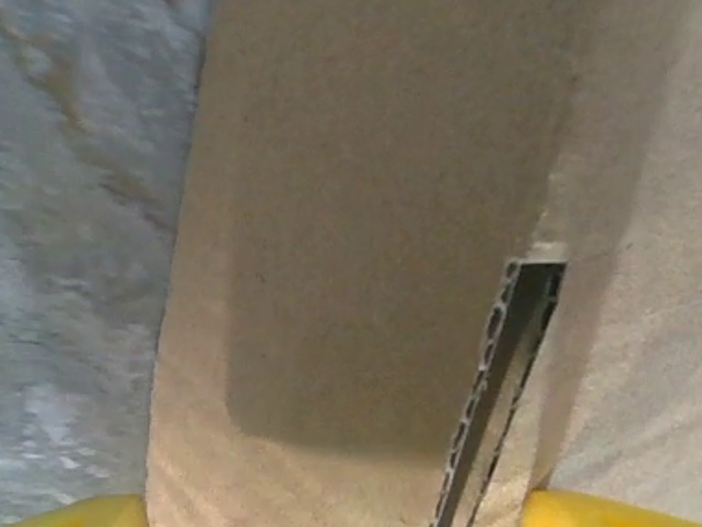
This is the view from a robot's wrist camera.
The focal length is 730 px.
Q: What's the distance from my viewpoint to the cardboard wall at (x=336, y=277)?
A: about 3.3 inches
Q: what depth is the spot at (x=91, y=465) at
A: about 4.5 inches
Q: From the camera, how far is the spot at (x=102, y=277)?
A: about 4.0 inches
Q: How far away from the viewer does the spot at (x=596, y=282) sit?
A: about 2.9 inches
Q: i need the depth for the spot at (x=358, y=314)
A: about 3.2 inches
